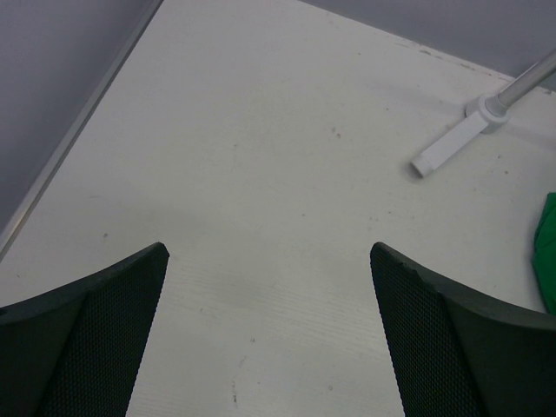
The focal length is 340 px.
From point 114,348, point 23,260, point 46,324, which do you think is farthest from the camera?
point 23,260

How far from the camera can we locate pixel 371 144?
470 mm

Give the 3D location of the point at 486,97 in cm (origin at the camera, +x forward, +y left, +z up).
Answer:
(50.0, -30.2, 16.9)

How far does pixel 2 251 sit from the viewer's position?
342 mm

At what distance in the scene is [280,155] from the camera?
0.438 m

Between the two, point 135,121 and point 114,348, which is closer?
point 114,348

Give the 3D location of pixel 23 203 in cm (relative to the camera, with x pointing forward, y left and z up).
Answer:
(36.9, 28.8, 0.8)

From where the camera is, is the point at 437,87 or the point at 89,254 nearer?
the point at 89,254

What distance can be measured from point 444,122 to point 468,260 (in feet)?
0.704

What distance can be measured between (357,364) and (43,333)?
1.120 feet

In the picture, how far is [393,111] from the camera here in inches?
19.70

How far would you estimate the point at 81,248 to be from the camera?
352 mm

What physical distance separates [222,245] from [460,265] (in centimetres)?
29.5

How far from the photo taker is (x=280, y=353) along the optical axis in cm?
34.9

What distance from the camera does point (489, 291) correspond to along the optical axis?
417mm

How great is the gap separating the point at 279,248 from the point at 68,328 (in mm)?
313

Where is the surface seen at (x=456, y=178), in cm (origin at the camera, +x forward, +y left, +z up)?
(47.5, -24.4, 4.6)

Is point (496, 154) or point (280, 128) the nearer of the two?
point (280, 128)

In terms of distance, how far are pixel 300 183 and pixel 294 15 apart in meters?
0.304

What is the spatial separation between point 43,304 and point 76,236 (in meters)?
0.320

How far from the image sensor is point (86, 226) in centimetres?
36.2

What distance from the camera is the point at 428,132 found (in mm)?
498

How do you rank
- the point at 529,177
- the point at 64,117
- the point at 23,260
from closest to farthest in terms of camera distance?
the point at 23,260, the point at 64,117, the point at 529,177
